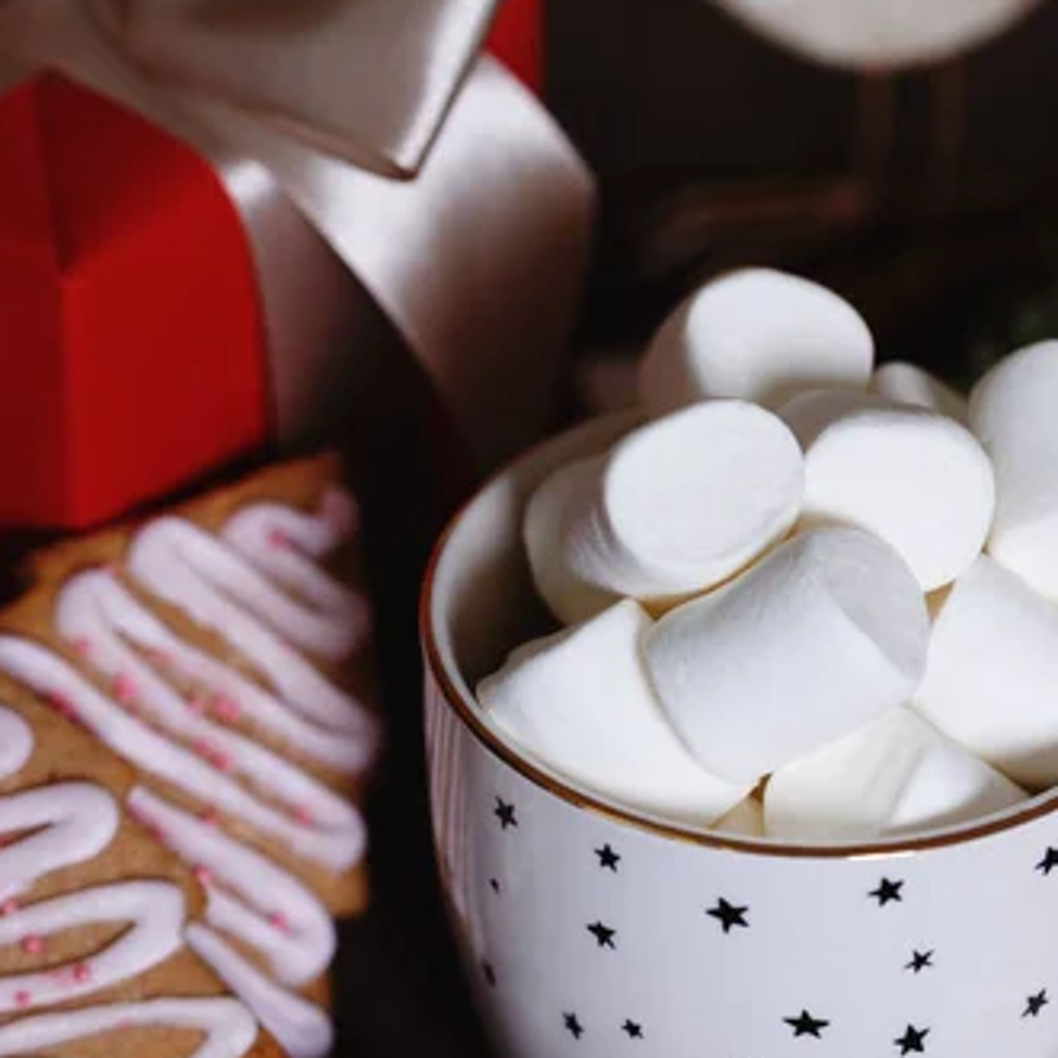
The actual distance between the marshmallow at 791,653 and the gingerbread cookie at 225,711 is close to 10.7 centimetres.
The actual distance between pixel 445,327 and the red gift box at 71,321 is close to 6.7 centimetres.
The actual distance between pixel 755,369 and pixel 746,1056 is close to 8.7 centimetres.
